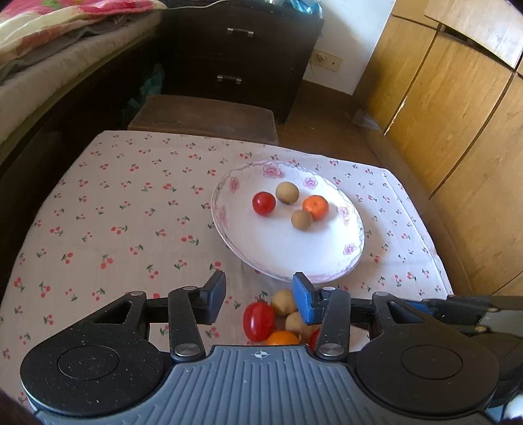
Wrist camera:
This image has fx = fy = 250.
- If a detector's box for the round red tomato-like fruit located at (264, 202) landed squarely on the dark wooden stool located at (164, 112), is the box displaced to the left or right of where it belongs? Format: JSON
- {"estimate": "left"}
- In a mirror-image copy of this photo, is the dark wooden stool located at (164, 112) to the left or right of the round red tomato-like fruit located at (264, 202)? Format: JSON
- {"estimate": "right"}
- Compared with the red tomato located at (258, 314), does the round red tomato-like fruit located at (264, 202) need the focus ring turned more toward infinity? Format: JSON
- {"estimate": "yes"}
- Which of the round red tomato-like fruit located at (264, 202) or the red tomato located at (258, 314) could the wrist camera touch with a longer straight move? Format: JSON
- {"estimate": "the round red tomato-like fruit"}
